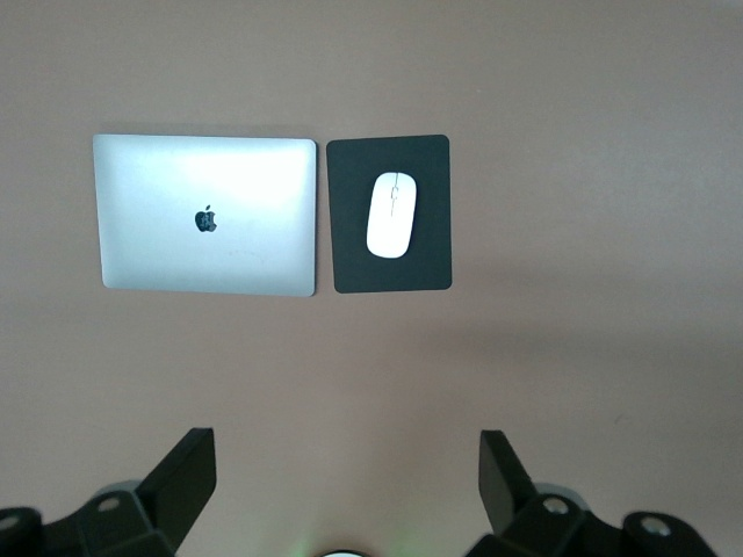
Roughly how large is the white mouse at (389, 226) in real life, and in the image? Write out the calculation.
Physical span ~ 11.4 cm
Edges: (386, 258), (396, 173)
Span in pixels = sqrt((396 - 386)**2 + (258 - 173)**2) = 86 px
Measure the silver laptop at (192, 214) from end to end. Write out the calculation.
Physical span ~ 30.3 cm
Edges: (98, 212), (315, 218)
Span in pixels = sqrt((315 - 98)**2 + (218 - 212)**2) = 217 px
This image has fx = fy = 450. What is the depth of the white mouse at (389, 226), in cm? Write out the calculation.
Depth = focal length * physical span / span in pixels = 450 * 11.4 / 86 = 59.7 cm
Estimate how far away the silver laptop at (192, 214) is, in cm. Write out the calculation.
Depth = focal length * physical span / span in pixels = 450 * 30.3 / 217 = 62.8 cm
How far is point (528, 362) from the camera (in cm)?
64.6
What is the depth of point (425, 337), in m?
0.643
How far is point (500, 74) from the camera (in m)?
0.580
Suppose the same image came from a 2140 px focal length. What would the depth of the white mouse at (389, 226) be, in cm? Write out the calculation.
Depth = focal length * physical span / span in pixels = 2140 * 11.4 / 86 = 283.7 cm
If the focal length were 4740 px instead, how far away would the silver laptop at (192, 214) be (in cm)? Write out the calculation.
Depth = focal length * physical span / span in pixels = 4740 * 30.3 / 217 = 661.9 cm
